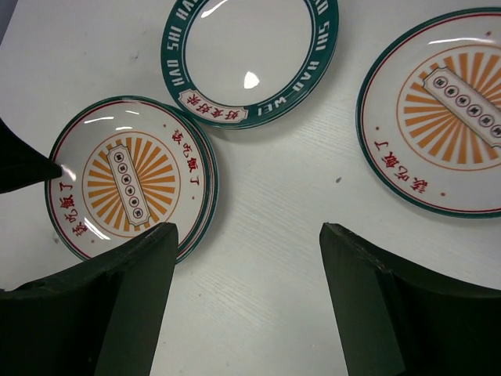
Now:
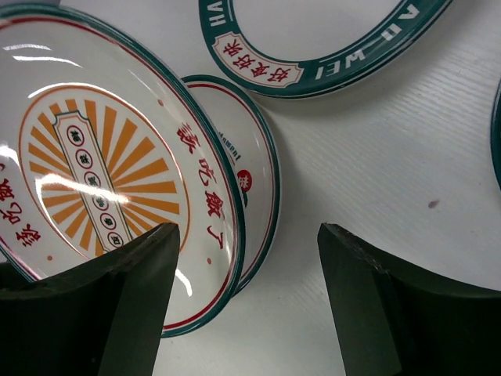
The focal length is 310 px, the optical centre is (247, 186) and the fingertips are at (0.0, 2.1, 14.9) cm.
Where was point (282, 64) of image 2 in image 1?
[232, 108]
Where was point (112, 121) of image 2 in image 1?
[139, 144]
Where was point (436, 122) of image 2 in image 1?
[330, 134]
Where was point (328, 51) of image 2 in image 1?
[261, 98]
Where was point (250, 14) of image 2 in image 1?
[204, 78]
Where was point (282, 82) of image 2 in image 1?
[235, 119]
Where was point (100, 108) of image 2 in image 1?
[134, 139]
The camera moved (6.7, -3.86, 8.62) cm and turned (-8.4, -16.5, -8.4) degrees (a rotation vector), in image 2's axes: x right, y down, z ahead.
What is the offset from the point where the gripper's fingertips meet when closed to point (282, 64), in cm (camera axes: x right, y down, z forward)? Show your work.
Same point in image 1: (232, 108)
Lens distortion: small
Corrected for the turn = (232, 108) rotated by (8.4, 16.5, 8.4) degrees = (341, 59)
Shift in x = 341 - 282 = 59 px
Pixels from centre = 341 - 247 = 94 px
Depth = (focal length × move right - pixels from centre × move ahead) / shift = (310 × 6.7 - 94 × 8.62) / 59 = (2077 - 810.28) / 59 = 1266.72 / 59 = 21.5 cm
Right of the camera = (x - centre x) × depth / focal length = (282 - 247) × 21.5 / 310 = 2.4 cm
Down from the camera = (y - centre y) × depth / focal length = (64 - 186) × 21.5 / 310 = -8.5 cm
Offset = (right, down, depth) - fingertips = (2.4, -8.5, 21.5) - (0.0, 2.1, 14.9) = (2.4, -10.6, 6.6) cm
Would the fingertips close on that exact spot? no
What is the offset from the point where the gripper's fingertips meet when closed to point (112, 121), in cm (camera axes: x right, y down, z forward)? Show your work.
Same point in image 1: (139, 144)
Lens distortion: small
Corrected for the turn = (139, 144) rotated by (8.4, 16.5, 8.4) degrees = (241, 91)
Shift in x = 241 - 112 = 129 px
Pixels from centre = 241 - 247 = -6 px
Depth = (focal length × move right - pixels from centre × move ahead) / shift = (310 × 6.7 - (-6) × 8.62) / 129 = (2077 - (-51.72)) / 129 = 2128.72 / 129 = 16.5 cm
Right of the camera = (x - centre x) × depth / focal length = (112 - 247) × 16.5 / 310 = -7.2 cm
Down from the camera = (y - centre y) × depth / focal length = (121 - 186) × 16.5 / 310 = -3.5 cm
Offset = (right, down, depth) - fingertips = (-7.2, -3.5, 16.5) - (0.0, 2.1, 14.9) = (-7.2, -5.6, 1.6) cm
Would the fingertips close on that exact spot? no
